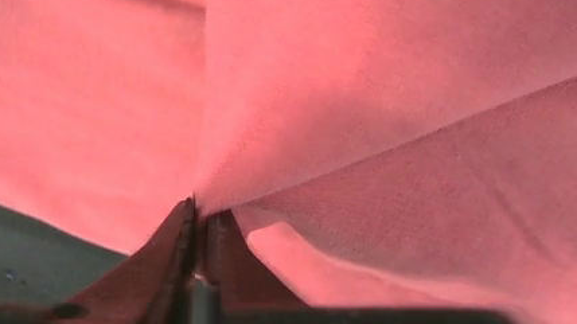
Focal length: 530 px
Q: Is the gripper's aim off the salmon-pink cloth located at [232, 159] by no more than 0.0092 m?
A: no
